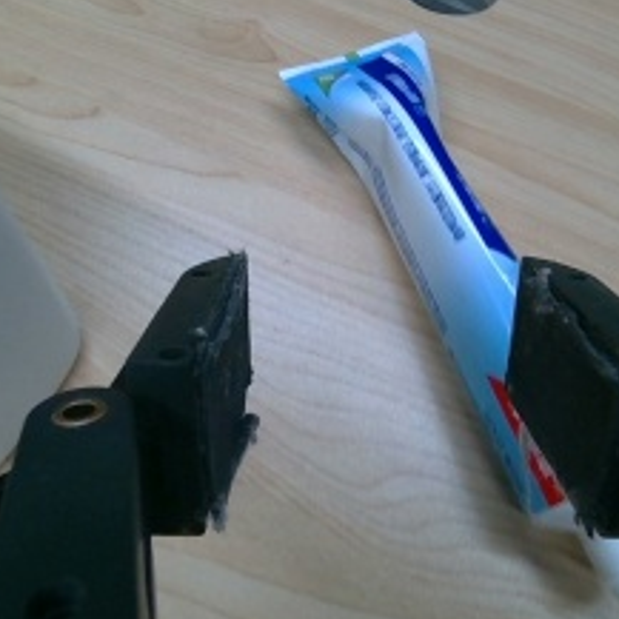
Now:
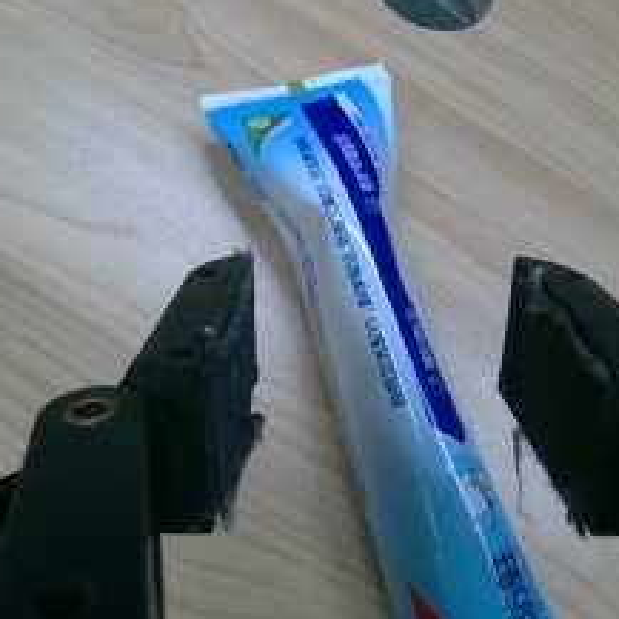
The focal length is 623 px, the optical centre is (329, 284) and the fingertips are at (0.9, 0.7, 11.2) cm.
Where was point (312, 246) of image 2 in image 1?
[379, 158]
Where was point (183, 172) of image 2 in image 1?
[270, 131]
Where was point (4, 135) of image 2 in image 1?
[134, 120]
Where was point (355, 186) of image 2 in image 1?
[407, 102]
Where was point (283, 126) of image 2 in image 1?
[346, 77]
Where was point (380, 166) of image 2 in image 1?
[425, 92]
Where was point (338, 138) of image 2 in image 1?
[389, 76]
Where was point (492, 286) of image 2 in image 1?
[533, 193]
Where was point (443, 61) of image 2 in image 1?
[466, 36]
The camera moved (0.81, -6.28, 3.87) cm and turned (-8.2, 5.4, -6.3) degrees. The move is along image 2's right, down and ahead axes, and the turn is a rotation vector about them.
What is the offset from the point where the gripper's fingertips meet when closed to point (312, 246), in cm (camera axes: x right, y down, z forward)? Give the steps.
Match in image 1: (379, 158)
Lens distortion: small
Corrected for the turn = (379, 158) rotated by (8.2, -5.4, 6.3) degrees = (340, 66)
Disparity in y = 66 - 246 = -180 px
Pixels from centre = 66 - 284 = -218 px
Depth = (focal length * move down - pixels from centre * move ahead) / disparity = (623 * (-6.28) - (-218) * 3.87) / (-180) = (-3912.44 - (-843.66)) / (-180) = -3068.78 / (-180) = 17.0 cm
Right of the camera = (x - centre x) * depth / focal length = (312 - 329) * 17.0 / 623 = -0.5 cm
Down from the camera = (y - centre y) * depth / focal length = (246 - 284) * 17.0 / 623 = -1.0 cm
Offset = (right, down, depth) - fingertips = (-0.5, -1.0, 17.0) - (0.9, 0.7, 11.2) = (-1.4, -1.7, 5.8) cm
Between the fingers? no
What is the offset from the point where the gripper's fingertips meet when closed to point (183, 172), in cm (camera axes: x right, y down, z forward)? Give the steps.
Match in image 1: (270, 131)
Lens distortion: small
Corrected for the turn = (270, 131) rotated by (8.2, -5.4, 6.3) degrees = (229, 20)
Disparity in y = 20 - 172 = -152 px
Pixels from centre = 20 - 284 = -264 px
Depth = (focal length * move down - pixels from centre * move ahead) / disparity = (623 * (-6.28) - (-264) * 3.87) / (-152) = (-3912.44 - (-1021.68)) / (-152) = -2890.76 / (-152) = 19.0 cm
Right of the camera = (x - centre x) * depth / focal length = (183 - 329) * 19.0 / 623 = -4.5 cm
Down from the camera = (y - centre y) * depth / focal length = (172 - 284) * 19.0 / 623 = -3.4 cm
Offset = (right, down, depth) - fingertips = (-4.5, -3.4, 19.0) - (0.9, 0.7, 11.2) = (-5.4, -4.1, 7.8) cm
Between the fingers? no
